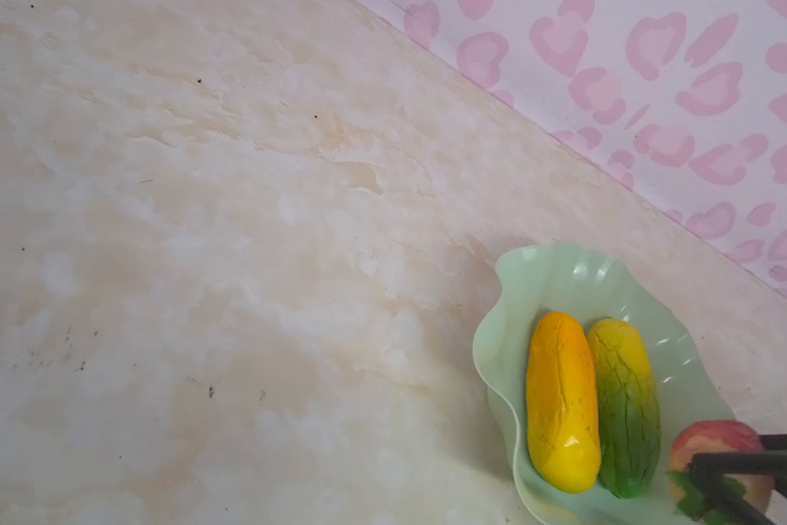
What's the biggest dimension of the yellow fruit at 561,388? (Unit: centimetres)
11.8

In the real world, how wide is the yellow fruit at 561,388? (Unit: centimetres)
4.6

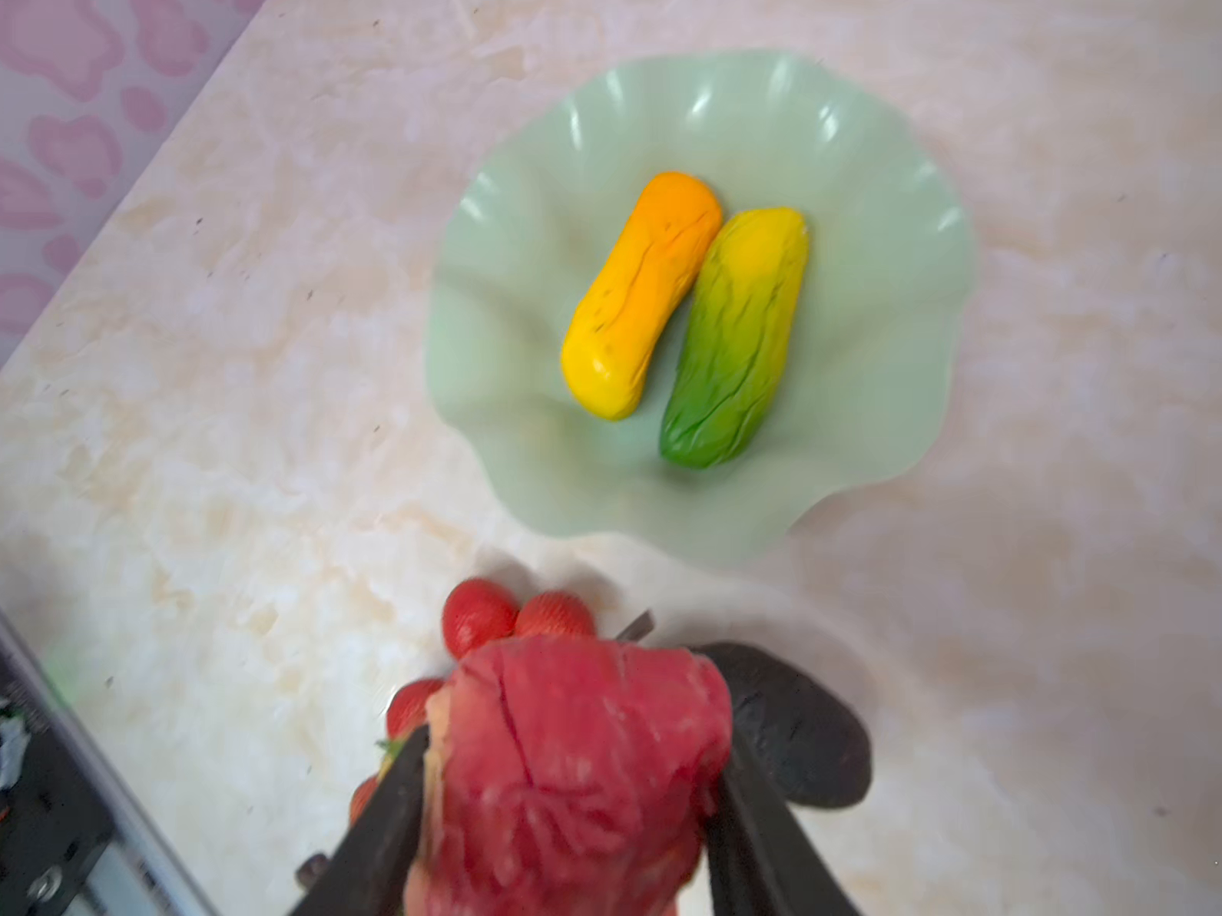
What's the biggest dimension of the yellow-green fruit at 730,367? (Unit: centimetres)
11.0

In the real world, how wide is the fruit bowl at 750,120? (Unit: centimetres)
21.2

